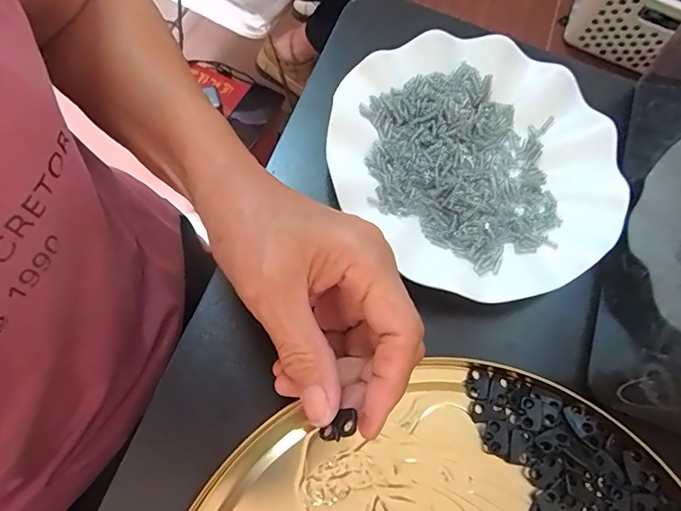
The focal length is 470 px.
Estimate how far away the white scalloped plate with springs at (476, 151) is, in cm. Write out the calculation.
Endpoints: (331, 177), (625, 179)
Physical span ≈ 18.6 cm
Apparent span = √((625 − 331)² + (179 − 177)²) = 294 px
Depth = focal length × physical span ÷ apparent span = 470 × 18.6 ÷ 294 = 29.7 cm
